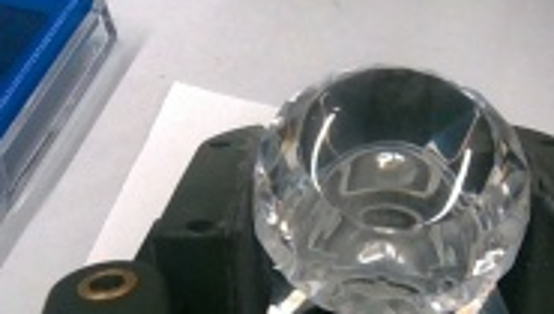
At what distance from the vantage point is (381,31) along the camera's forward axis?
17.8 cm

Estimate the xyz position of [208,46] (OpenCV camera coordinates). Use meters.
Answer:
(-0.018, -0.029, 0.180)

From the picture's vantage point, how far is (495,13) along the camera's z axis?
0.586ft

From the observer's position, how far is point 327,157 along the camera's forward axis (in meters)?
0.077

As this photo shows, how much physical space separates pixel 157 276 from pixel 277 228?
0.61 inches

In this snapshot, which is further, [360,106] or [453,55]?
[453,55]

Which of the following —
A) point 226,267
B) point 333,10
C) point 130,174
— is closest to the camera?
point 226,267

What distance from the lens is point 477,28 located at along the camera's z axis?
176 millimetres

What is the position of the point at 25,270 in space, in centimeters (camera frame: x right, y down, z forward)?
(-5.4, 2.5, 14.6)

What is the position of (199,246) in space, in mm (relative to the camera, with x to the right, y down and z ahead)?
(-9, 11, 78)

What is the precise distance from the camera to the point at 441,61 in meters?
0.170

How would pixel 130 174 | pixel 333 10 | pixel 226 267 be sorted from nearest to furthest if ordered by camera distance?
pixel 226 267, pixel 130 174, pixel 333 10

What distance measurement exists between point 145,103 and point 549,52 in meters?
0.106

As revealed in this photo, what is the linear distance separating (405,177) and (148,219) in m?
0.087

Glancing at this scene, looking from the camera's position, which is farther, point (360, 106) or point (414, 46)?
point (414, 46)

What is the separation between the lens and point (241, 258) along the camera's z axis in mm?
80

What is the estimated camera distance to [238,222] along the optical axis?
0.080 meters

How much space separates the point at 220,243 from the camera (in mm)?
77

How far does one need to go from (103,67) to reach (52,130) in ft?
0.080

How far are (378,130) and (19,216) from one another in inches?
4.12

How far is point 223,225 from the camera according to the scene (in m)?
0.079

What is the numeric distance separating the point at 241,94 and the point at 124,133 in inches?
1.19
